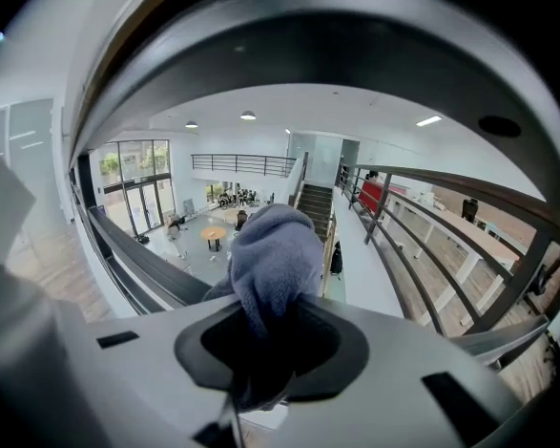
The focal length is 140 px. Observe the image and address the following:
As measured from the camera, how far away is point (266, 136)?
5.810 meters

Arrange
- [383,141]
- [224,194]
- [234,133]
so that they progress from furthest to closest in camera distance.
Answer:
[224,194] > [234,133] > [383,141]

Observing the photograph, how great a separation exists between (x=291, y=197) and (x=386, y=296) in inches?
146.69

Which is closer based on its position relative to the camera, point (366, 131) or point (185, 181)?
point (366, 131)

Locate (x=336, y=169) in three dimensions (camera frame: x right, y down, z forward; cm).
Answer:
(286.6, -273.7, 679.9)

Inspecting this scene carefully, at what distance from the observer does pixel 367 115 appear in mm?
4077

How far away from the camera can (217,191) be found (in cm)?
1037.7

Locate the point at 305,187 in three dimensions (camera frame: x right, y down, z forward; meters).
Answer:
(1.058, -1.478, 5.735)

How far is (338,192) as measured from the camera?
4572 mm

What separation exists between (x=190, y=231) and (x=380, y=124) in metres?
9.520

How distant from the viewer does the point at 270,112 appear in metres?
5.005

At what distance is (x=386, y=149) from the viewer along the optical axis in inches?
173.55

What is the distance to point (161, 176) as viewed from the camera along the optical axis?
19.263 ft

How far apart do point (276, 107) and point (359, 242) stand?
5.918m

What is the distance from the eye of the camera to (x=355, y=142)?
20.278ft

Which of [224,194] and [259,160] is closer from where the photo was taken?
[259,160]

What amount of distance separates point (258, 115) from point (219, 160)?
3.017 metres

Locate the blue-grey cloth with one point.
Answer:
(274,258)
